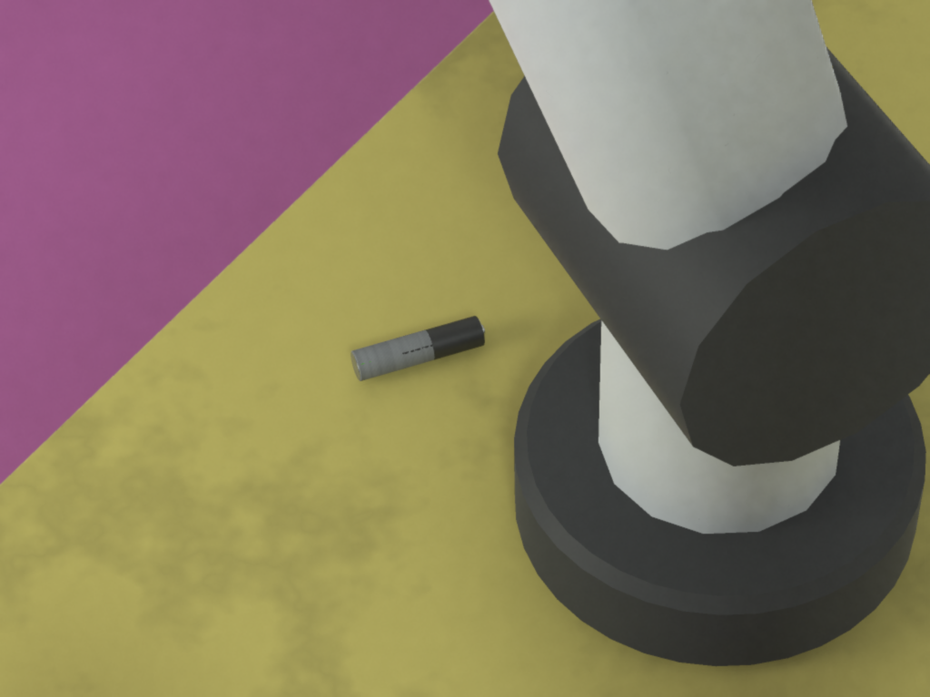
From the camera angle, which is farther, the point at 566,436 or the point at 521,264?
the point at 521,264

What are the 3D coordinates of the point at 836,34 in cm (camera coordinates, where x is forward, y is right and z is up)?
(98.8, 13.8, 11.7)

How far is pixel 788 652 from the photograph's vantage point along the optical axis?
0.80m

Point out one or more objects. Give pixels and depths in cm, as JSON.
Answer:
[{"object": "battery", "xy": [418, 348], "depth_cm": 88.1}]

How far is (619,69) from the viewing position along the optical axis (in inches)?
24.87

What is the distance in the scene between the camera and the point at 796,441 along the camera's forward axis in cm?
74.1

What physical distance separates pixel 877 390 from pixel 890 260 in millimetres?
55

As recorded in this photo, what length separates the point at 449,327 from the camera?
34.86 inches

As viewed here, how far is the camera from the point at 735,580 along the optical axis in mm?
786

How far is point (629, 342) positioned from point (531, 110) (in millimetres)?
72

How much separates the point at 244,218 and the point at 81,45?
23.6 centimetres

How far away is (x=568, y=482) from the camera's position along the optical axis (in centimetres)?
81.1

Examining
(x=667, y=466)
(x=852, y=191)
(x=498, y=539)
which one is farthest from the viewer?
(x=498, y=539)

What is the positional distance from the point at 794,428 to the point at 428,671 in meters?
0.15

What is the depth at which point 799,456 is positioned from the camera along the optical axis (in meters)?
0.75

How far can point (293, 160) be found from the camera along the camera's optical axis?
79.69 inches

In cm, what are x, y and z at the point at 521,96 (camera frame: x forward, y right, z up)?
(74.4, 1.6, 7.0)
